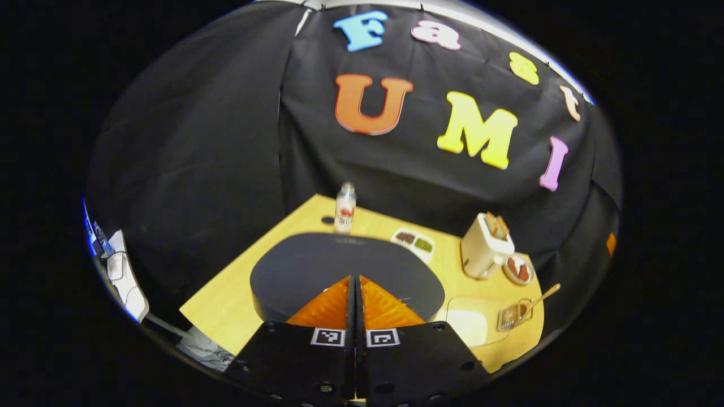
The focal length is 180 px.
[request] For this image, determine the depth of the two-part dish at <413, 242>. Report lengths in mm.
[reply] 571 millimetres
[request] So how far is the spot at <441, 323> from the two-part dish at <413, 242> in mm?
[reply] 531 millimetres
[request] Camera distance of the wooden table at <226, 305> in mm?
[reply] 273 millimetres
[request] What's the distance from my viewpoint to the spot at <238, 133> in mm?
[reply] 553 millimetres
